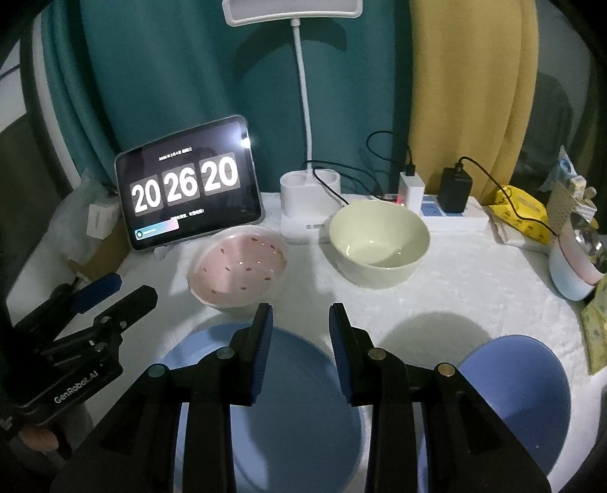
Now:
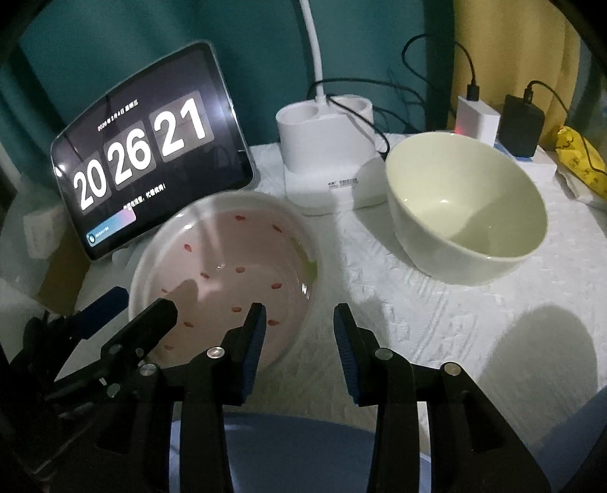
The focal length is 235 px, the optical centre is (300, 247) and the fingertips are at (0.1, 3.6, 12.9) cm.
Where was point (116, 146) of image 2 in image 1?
[172, 175]
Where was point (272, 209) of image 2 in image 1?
[271, 237]
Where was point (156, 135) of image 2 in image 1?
[202, 175]
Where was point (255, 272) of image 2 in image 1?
[257, 270]
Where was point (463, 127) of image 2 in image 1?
[401, 192]
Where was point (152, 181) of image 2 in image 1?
[195, 205]
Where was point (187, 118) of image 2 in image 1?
[224, 169]
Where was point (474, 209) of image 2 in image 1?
[396, 247]
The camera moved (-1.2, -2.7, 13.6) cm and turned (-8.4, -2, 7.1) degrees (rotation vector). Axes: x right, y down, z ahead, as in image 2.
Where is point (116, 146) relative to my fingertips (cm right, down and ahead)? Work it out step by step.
In image 1: (172, 175)
Lens distortion: too large to triangulate
Depth: about 17.7 cm
Right of the camera: about -19.9 cm
Down from the camera: about -11.0 cm
From the fingertips = (right, down, depth) - fingertips = (-19.9, -11.0, 17.7) - (0.1, 3.6, 12.9) = (-20.0, -14.6, 4.8) cm
Would closing now pinch that exact spot? no
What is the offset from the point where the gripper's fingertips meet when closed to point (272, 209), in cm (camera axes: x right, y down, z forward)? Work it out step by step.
In image 1: (271, 237)
Lens distortion: small
Corrected for the turn = (271, 237) rotated by (8.4, 2, -7.1) degrees = (276, 205)
Parallax in x = 276 - 272 = 4 px, too small to triangulate
Depth: about 14.6 cm
Right of the camera = (x - centre x) * depth / focal length = (272 - 300) * 14.6 / 235 = -1.7 cm
Down from the camera = (y - centre y) * depth / focal length = (209 - 247) * 14.6 / 235 = -2.4 cm
From the fingertips = (right, down, depth) - fingertips = (-1.7, -2.4, 14.6) - (0.1, 3.6, 12.9) = (-1.8, -6.0, 1.7) cm
Would closing now pinch that exact spot? no
